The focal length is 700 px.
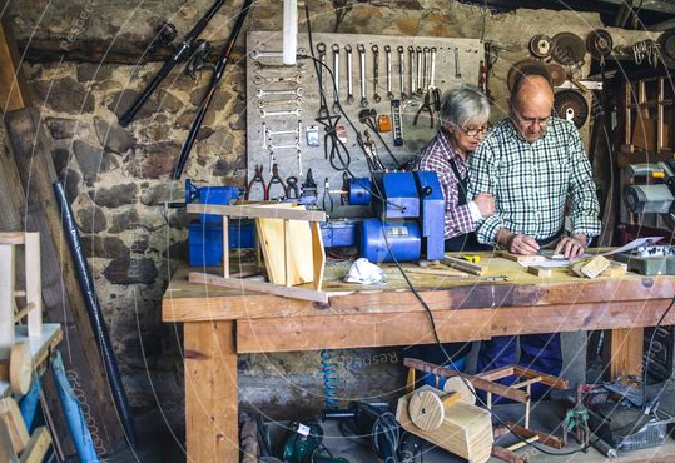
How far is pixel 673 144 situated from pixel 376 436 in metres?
3.29

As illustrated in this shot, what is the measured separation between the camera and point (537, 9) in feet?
15.1

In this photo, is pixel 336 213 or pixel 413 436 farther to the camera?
pixel 336 213

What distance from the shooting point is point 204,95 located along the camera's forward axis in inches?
160

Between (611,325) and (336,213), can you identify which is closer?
(611,325)

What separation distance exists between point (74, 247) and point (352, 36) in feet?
6.55

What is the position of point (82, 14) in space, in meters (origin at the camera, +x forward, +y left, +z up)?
(3.91, 1.36, 1.16)

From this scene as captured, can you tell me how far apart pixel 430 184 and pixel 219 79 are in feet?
5.83

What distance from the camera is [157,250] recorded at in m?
4.11

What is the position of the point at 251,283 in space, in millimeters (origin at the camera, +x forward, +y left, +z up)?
(2329, 284, -174)

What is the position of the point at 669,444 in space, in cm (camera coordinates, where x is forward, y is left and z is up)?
(267, -134, -86)

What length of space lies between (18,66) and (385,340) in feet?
7.36

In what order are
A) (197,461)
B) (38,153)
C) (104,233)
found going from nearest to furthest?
(197,461), (38,153), (104,233)

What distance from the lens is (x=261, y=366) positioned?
418 centimetres

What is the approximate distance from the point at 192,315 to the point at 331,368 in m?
2.12

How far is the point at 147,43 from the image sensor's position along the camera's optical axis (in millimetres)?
3973

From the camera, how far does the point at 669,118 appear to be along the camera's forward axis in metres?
4.75

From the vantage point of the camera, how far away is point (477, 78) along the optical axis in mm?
4397

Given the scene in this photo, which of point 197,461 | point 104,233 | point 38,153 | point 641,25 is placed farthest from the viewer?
point 641,25

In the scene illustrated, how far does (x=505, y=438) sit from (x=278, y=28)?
8.58 feet

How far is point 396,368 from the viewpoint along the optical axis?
14.4 ft

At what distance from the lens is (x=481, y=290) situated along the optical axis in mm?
2381

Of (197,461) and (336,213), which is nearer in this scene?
(197,461)
